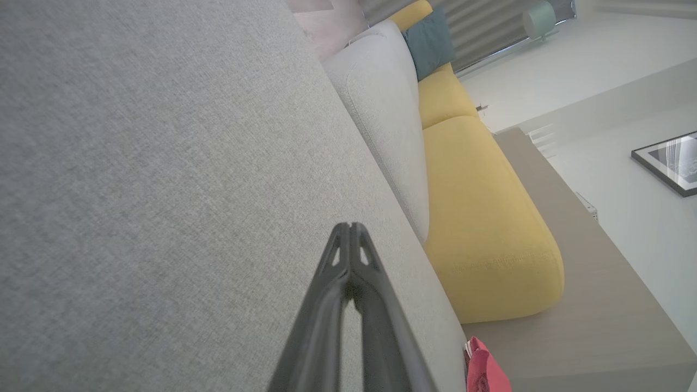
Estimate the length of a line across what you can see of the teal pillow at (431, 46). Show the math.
Actual span ≈ 42.8 cm
Edges: (422, 19), (438, 67)
Apparent span = √((438 − 422)² + (67 − 19)²) = 51 px
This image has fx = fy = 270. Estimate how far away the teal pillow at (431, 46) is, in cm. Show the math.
Distance = focal length × actual span ÷ apparent span = 270 × 42.8 ÷ 51 = 226.6 cm
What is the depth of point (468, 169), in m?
1.106
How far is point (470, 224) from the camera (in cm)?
86.6
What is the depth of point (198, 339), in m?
0.132
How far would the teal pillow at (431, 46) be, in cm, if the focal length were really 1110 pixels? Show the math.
Distance = focal length × actual span ÷ apparent span = 1110 × 42.8 ÷ 51 = 931.5 cm
